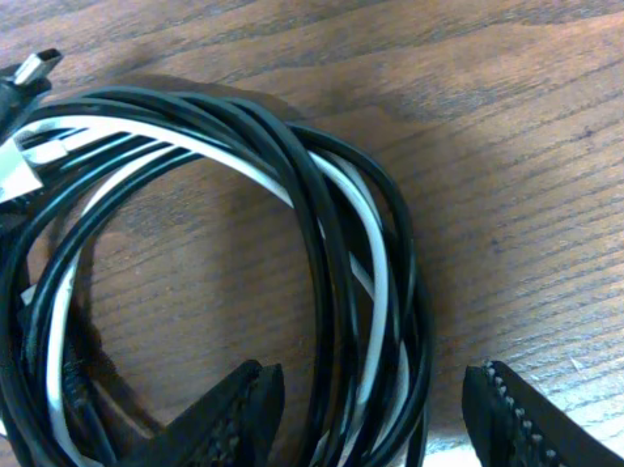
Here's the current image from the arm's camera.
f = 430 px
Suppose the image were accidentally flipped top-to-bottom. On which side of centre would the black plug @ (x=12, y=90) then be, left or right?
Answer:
Left
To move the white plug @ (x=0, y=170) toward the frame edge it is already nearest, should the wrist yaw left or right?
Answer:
Right
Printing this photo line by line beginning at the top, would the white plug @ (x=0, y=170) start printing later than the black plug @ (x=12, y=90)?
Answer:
Yes
